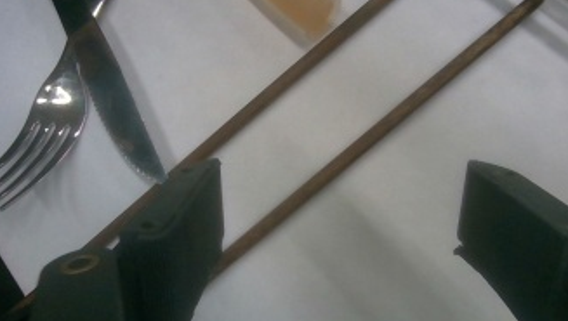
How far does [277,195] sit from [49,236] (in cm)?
8.7

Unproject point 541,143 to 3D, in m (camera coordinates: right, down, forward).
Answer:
(0.102, -0.007, 0.143)

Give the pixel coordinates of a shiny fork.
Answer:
[35,144]

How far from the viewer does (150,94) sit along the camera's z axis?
16.2cm

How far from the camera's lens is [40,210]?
0.15 metres

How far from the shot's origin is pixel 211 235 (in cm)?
9.2

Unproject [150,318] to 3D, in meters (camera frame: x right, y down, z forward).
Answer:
(-0.024, 0.028, 0.069)

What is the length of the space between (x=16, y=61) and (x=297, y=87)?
125 mm

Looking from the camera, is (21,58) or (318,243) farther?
(21,58)

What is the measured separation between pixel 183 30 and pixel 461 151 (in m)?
0.13

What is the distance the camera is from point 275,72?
161 millimetres

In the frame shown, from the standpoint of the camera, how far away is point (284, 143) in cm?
15.1

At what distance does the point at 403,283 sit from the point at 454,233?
2.7cm

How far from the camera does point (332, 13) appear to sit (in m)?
0.17

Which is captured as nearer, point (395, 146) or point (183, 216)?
point (183, 216)

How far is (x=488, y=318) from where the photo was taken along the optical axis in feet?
0.42

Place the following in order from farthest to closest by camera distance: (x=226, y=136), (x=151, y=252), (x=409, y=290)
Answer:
(x=226, y=136) → (x=409, y=290) → (x=151, y=252)

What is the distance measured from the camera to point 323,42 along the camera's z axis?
0.16m
